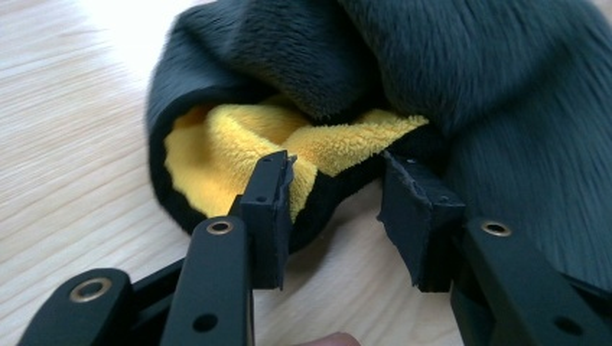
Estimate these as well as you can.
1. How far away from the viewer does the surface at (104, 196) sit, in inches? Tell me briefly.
Relative to the camera, the surface at (104, 196) sits at a depth of 5.0 in.
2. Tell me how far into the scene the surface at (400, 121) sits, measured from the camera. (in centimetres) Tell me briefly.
The depth of the surface at (400, 121) is 9.8 cm.
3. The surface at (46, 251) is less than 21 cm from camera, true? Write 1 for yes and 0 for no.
1
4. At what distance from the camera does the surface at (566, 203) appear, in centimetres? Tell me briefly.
The distance from the camera to the surface at (566, 203) is 10.0 cm.
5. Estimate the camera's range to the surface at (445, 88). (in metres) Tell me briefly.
The distance from the camera to the surface at (445, 88) is 0.101 m.
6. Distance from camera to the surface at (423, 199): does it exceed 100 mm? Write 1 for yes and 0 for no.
0
